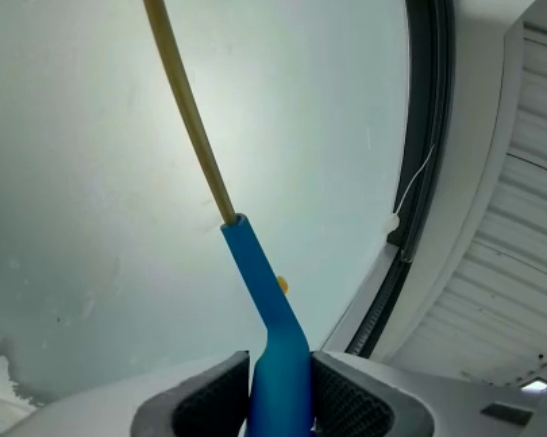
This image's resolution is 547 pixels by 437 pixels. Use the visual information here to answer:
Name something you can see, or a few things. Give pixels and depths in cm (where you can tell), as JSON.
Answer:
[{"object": "blade", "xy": [185, 88]}, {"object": "handle", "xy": [276, 359], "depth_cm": 8.1}]

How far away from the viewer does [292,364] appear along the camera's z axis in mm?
79

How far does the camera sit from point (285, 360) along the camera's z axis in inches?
3.15

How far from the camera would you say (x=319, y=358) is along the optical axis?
7.8 centimetres

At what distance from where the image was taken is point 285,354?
8.2 centimetres

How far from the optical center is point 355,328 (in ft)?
1.609

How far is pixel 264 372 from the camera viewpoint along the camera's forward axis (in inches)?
3.10

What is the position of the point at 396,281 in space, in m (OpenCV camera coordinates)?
(0.411, 0.198, 0.589)

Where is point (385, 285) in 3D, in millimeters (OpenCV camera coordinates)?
(357, 203, 569)

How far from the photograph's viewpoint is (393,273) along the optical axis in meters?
0.603

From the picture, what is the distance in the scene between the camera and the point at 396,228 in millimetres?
643
